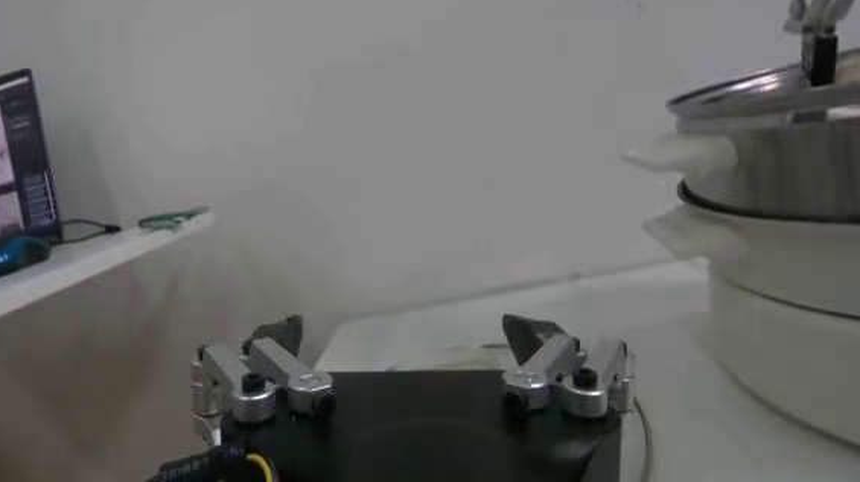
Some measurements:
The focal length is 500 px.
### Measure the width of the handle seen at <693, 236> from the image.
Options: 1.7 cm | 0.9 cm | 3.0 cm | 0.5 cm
3.0 cm

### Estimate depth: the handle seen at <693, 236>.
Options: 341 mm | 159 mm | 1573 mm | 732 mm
341 mm

